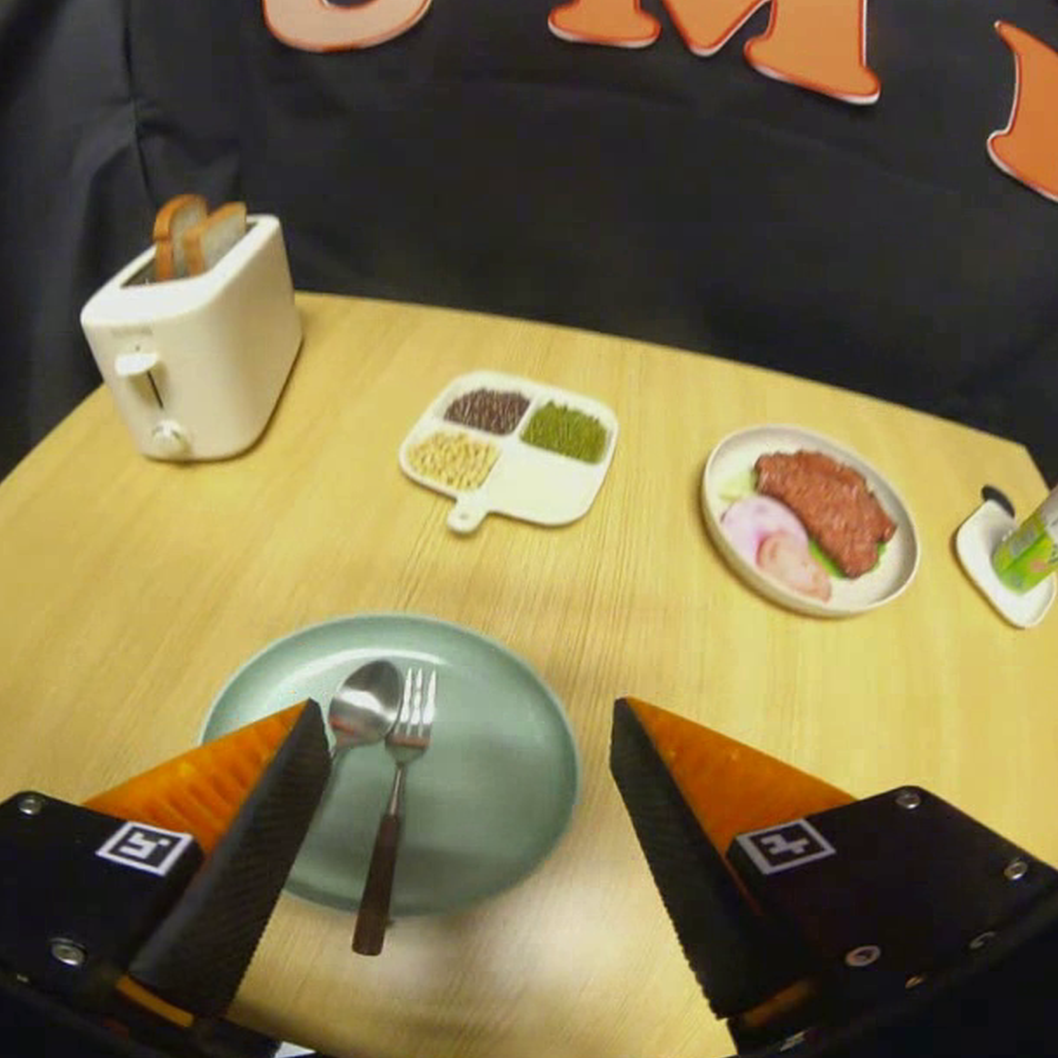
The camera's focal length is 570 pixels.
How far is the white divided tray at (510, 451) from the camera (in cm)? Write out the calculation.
Actual span ≈ 16.7 cm
Edge pixels: (409, 432), (599, 487)
Apparent span = √((599 − 409)² + (487 − 432)²) = 198 px
Distance from the camera = focal length × actual span ÷ apparent span = 570 × 16.7 ÷ 198 = 48.1 cm
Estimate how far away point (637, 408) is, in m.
0.55
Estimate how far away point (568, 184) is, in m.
0.55
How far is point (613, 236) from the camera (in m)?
0.58
